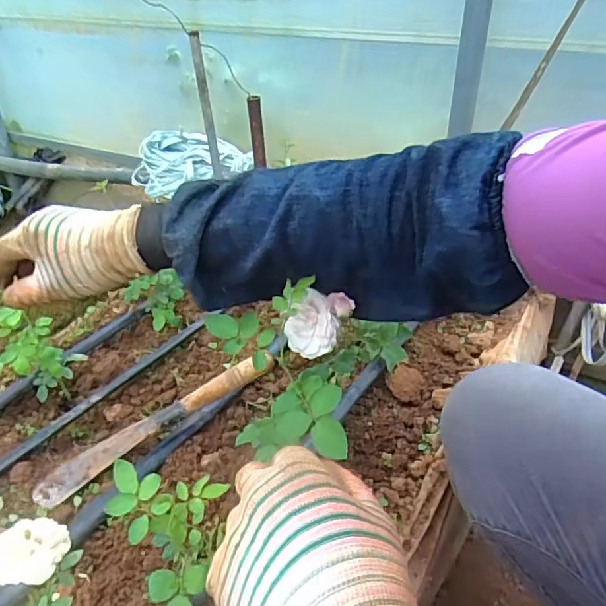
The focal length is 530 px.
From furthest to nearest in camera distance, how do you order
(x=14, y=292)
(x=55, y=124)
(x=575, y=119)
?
(x=55, y=124) > (x=575, y=119) > (x=14, y=292)

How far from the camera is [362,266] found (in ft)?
1.263

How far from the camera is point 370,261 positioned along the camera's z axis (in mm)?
381

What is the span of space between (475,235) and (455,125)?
0.619 metres

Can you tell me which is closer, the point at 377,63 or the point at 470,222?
the point at 470,222

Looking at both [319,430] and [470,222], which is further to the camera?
[319,430]

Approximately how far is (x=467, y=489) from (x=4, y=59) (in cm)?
151.9

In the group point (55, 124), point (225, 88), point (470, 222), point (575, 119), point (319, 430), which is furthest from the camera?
point (55, 124)

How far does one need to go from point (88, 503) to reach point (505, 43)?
0.851 meters

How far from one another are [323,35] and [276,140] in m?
0.200

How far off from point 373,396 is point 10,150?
138.5cm

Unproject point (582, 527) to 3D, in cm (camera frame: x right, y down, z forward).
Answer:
(23.7, 19.0, 45.0)

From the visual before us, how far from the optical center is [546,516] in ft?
1.541

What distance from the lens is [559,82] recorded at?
2.576ft

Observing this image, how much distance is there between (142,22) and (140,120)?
0.958 ft

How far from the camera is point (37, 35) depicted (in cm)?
129.0

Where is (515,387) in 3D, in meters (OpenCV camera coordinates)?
(0.208, 0.082, 0.520)

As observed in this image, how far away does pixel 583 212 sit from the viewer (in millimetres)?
281

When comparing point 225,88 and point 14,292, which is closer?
point 14,292

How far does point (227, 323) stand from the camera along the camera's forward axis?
43.8 cm

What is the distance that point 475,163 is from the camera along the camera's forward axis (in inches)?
13.01

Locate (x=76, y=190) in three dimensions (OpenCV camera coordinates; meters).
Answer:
(-0.663, -0.329, 1.555)

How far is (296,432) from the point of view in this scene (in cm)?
42.3
